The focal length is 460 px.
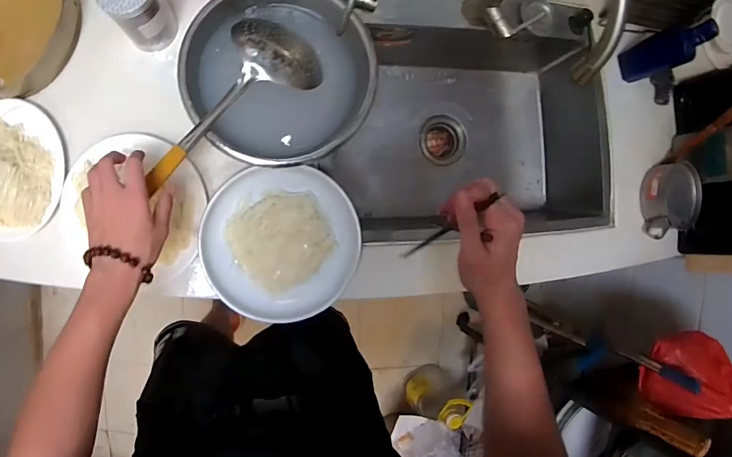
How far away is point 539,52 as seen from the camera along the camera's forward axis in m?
0.927

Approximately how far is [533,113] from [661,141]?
0.320m

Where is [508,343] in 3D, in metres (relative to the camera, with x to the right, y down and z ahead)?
(0.148, 0.120, 0.447)

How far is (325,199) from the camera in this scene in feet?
2.257

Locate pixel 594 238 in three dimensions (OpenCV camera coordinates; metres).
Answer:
(0.452, 0.039, 0.830)

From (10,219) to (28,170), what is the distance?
0.307ft

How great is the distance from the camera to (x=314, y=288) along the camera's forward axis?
67.8 cm

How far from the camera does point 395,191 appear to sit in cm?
96.2

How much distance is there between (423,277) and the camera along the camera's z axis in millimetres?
778

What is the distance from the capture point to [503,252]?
0.434 meters

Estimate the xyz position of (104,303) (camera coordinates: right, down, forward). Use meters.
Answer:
(-0.250, 0.084, 0.401)

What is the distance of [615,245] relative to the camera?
0.822m

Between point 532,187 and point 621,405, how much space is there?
20.60 inches

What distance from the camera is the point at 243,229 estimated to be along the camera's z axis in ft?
2.182

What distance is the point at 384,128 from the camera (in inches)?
38.39
